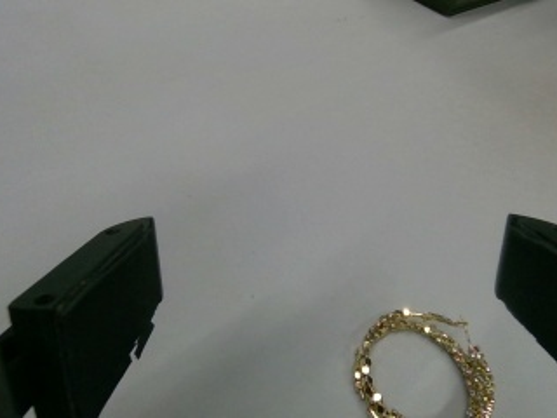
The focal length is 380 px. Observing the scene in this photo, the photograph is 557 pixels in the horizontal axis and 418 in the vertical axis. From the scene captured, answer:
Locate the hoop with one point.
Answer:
(425, 370)

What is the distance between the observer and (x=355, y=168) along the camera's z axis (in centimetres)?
19.6

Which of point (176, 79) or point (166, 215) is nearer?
point (166, 215)

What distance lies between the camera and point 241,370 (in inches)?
5.00

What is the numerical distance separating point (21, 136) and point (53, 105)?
2.8 centimetres

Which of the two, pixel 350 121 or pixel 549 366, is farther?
pixel 350 121

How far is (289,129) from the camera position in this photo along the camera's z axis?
0.696ft

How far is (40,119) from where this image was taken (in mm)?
202

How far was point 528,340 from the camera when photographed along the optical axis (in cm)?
14.0

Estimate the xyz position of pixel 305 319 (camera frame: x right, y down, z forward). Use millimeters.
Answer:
(10, 41, 140)

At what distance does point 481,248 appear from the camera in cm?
16.7

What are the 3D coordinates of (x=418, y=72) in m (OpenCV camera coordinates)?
(0.100, -0.097, 0.265)

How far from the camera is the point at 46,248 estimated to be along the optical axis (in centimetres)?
15.2

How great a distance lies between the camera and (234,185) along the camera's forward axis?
0.182m

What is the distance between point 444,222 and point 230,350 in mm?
114

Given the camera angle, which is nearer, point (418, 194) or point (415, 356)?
point (415, 356)

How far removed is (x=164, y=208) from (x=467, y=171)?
157 millimetres

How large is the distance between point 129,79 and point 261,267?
15.4 cm
